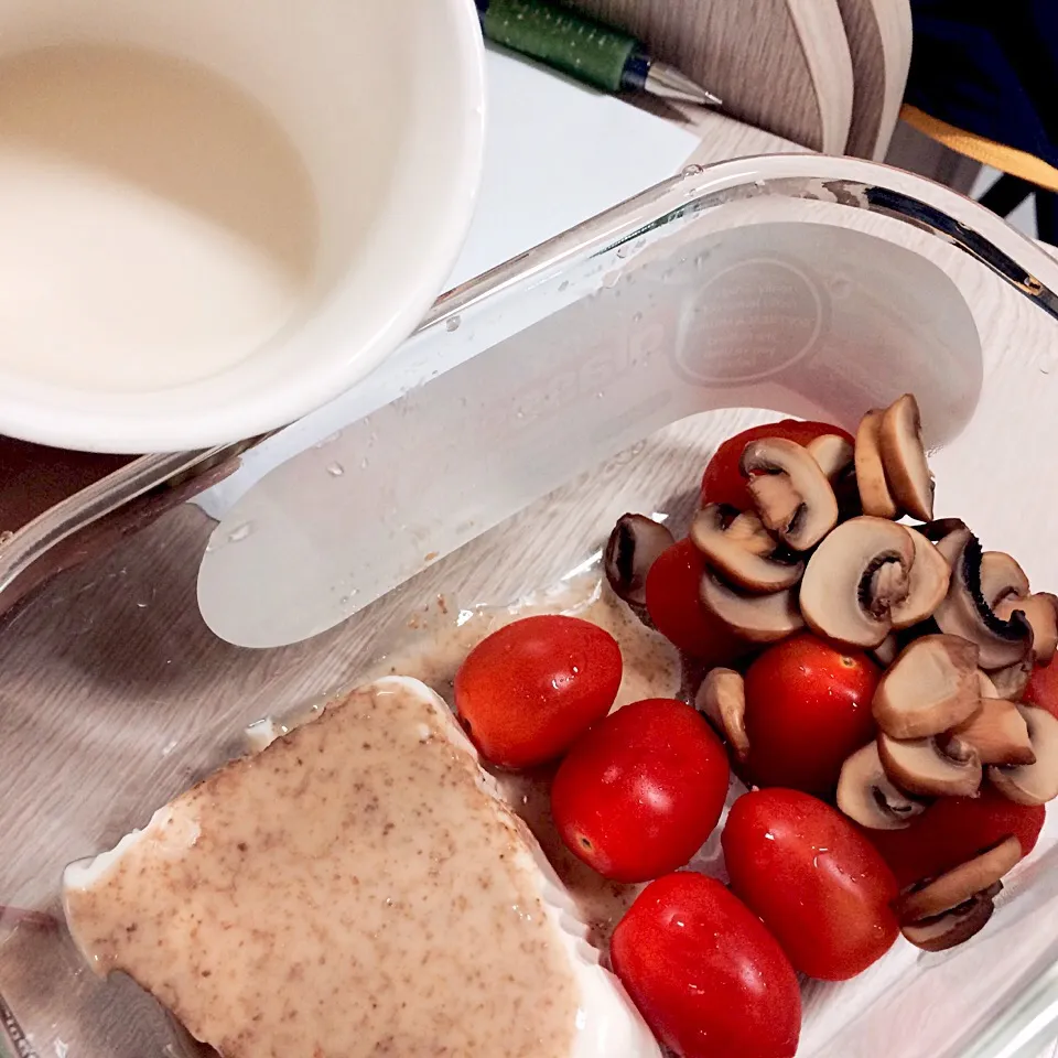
Measured along its longest side, the pen tip is about 15 millimeters.
The distance of the pen tip at <678, 86> from the red cherry tomato at <811, 882> is about 146 millimeters.
The overall length of the red cherry tomato at <811, 882> works out to 34 millimeters.
